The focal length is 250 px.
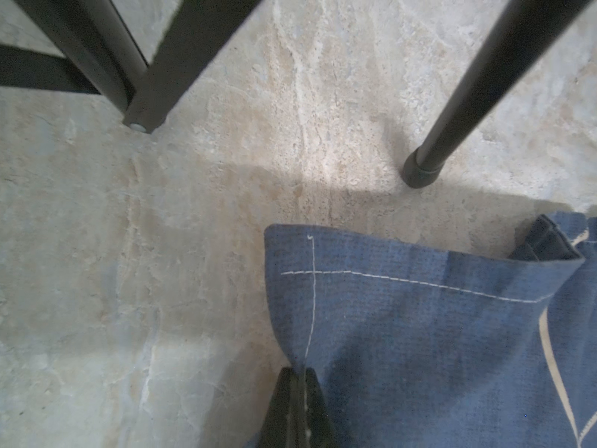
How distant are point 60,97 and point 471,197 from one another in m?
0.22

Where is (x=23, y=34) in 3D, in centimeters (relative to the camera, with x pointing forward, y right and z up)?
(11.4, -12.0, 7.8)

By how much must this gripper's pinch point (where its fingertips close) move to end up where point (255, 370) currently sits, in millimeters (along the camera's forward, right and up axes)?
(31, -24, -17)

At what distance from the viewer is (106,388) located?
0.11m

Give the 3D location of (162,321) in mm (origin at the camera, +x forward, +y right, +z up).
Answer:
(119, -64, -43)

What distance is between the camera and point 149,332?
117mm

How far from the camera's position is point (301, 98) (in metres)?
0.14

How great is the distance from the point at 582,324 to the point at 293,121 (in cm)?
19.7

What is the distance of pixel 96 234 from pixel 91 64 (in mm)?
69

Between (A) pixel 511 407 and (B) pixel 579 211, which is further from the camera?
(B) pixel 579 211

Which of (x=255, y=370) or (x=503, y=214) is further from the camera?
(x=503, y=214)

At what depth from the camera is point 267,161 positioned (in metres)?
0.13

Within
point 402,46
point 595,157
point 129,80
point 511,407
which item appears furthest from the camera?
point 595,157

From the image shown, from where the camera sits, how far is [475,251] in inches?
5.93

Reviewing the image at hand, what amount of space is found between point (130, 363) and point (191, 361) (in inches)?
1.04

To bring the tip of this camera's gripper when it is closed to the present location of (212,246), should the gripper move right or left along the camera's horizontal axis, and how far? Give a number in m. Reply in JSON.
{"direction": "left", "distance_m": 0.045}

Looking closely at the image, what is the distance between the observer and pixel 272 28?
0.442ft

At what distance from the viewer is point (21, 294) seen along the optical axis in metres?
0.11

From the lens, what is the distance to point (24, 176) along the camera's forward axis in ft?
0.36

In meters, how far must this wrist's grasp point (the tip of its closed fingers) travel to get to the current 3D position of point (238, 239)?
0.06

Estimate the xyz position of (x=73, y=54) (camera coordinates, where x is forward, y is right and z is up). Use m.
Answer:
(0.074, -0.064, 0.045)

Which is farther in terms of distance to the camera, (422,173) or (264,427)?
(422,173)

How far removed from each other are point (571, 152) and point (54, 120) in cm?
30.2

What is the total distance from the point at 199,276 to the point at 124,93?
0.08 m

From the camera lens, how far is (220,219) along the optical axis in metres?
0.13

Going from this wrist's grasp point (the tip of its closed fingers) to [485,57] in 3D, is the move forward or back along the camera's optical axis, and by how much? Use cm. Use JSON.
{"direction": "back", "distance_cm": 3.3}

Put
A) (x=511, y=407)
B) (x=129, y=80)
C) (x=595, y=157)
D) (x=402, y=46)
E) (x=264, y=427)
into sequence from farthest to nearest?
(x=595, y=157)
(x=402, y=46)
(x=511, y=407)
(x=129, y=80)
(x=264, y=427)
